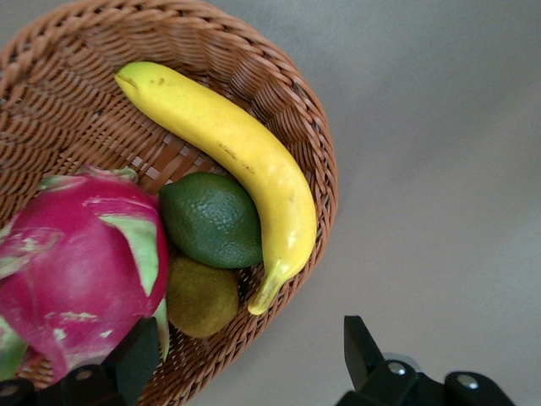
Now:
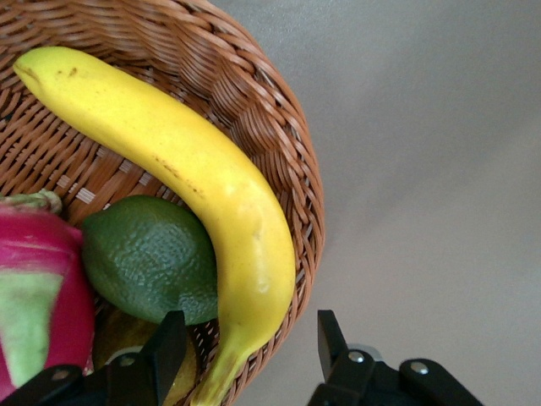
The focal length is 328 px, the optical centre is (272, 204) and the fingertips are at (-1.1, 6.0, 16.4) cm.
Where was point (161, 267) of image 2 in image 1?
[222, 221]
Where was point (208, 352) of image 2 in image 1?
[245, 293]
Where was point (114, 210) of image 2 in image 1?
[186, 181]
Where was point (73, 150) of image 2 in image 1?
[145, 138]
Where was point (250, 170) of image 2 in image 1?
[286, 154]
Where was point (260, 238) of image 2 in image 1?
[294, 202]
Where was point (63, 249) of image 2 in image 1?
[152, 208]
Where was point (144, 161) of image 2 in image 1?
[208, 146]
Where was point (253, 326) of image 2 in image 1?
[289, 260]
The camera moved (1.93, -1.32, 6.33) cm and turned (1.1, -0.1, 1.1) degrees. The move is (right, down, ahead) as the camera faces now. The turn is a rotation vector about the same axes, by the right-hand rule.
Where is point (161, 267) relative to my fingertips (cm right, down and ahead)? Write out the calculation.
In image 1: (222, 221)
Lens distortion: small
Without the rotation = (222, 221) rotated by (-1.1, 0.1, -1.1) degrees = (223, 228)
Parallax in x = 223 - 161 = 62 px
Pixels from centre = 223 - 272 = -49 px
Depth = (focal length * move right - pixels from centre * move ahead) / parallax = (328 * 1.93 - (-49) * 6.33) / 62 = (633.04 - (-310.17)) / 62 = 943.21 / 62 = 15.2 cm
Right of the camera = (x - centre x) * depth / focal length = (161 - 272) * 15.2 / 328 = -5.1 cm
Down from the camera = (y - centre y) * depth / focal length = (267 - 204) * 15.2 / 328 = 2.9 cm
Offset = (right, down, depth) - fingertips = (-5.1, 2.9, 15.2) - (-1.1, 6.0, 16.4) = (-4.0, -3.1, -1.2) cm
Would closing now pinch that exact spot? no
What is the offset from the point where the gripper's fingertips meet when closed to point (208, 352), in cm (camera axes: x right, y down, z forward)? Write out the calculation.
In image 1: (245, 293)
Lens distortion: small
Without the rotation = (245, 293) rotated by (-1.1, 0.1, -1.1) degrees = (247, 300)
Parallax in y = 300 - 352 = -52 px
Pixels from centre = 300 - 204 = 96 px
Depth = (focal length * move down - pixels from centre * move ahead) / parallax = (328 * (-1.32) - 96 * 6.33) / (-52) = (-432.96 - 607.68) / (-52) = -1040.64 / (-52) = 20.0 cm
Right of the camera = (x - centre x) * depth / focal length = (208 - 272) * 20.0 / 328 = -3.9 cm
Down from the camera = (y - centre y) * depth / focal length = (352 - 204) * 20.0 / 328 = 9.0 cm
Offset = (right, down, depth) - fingertips = (-3.9, 9.0, 20.0) - (-1.1, 6.0, 16.4) = (-2.8, 3.0, 3.6) cm
Would closing now pinch that exact spot? no
